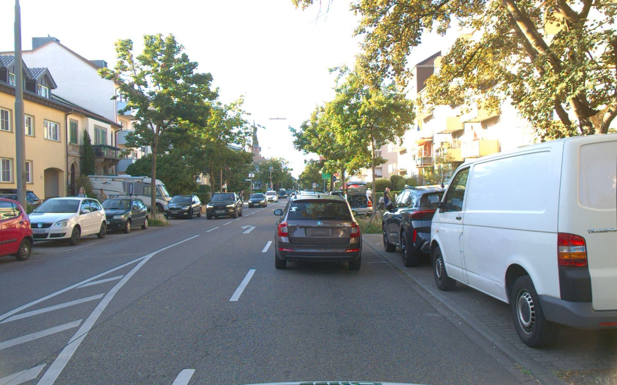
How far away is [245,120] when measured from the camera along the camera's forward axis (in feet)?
152

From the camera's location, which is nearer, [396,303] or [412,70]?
[396,303]

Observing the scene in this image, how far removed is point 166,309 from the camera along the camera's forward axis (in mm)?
6892

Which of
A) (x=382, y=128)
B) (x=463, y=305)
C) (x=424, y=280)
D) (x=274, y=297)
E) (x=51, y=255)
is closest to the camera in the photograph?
(x=463, y=305)

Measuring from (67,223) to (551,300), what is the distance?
15259mm

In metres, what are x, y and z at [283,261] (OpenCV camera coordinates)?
(-0.58, 1.35, 10.10)

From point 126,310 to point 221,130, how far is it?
35538 mm

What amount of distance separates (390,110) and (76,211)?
12.3 metres

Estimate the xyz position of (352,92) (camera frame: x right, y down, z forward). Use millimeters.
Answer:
(1616, -3854, 21599)

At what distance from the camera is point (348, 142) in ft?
71.5

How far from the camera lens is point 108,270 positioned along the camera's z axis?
10.7 meters

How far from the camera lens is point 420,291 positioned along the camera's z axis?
823cm

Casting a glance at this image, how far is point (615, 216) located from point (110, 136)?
162ft

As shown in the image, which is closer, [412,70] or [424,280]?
[424,280]

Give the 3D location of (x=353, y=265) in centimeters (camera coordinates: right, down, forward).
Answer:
(77, 142, 1019)

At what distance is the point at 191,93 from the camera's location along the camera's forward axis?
24.9m

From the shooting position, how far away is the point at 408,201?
11.1 m

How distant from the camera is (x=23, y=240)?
41.7 ft

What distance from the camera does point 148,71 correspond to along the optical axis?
26273 mm

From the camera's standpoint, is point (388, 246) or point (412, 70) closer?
point (388, 246)

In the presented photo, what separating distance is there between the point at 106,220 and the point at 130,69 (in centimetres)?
850

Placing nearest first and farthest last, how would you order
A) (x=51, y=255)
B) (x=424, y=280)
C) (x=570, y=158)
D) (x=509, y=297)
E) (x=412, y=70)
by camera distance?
1. (x=570, y=158)
2. (x=509, y=297)
3. (x=424, y=280)
4. (x=51, y=255)
5. (x=412, y=70)

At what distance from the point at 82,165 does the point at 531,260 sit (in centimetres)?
4424
